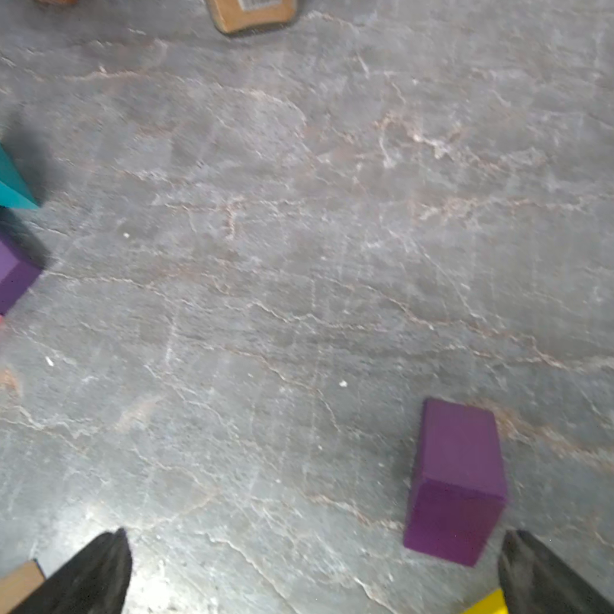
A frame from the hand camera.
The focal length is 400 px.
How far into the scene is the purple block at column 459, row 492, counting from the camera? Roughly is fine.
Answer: 14 cm.
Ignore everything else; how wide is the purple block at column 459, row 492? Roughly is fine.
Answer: 3 cm.
